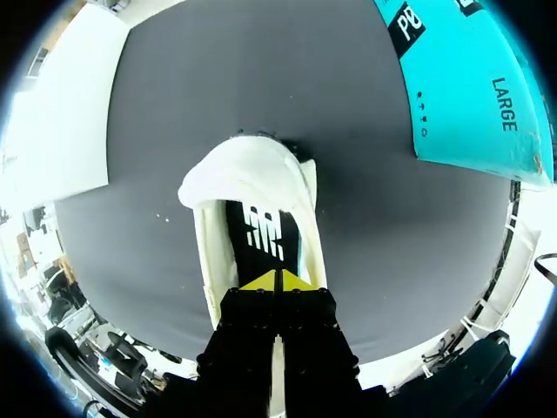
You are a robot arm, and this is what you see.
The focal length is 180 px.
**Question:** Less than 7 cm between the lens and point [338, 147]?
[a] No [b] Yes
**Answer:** [a] No

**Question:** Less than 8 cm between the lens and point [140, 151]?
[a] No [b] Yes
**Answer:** [a] No

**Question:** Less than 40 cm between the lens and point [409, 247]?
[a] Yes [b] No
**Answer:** [a] Yes

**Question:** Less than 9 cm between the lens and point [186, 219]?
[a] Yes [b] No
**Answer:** [b] No

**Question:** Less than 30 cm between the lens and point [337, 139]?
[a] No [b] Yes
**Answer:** [b] Yes

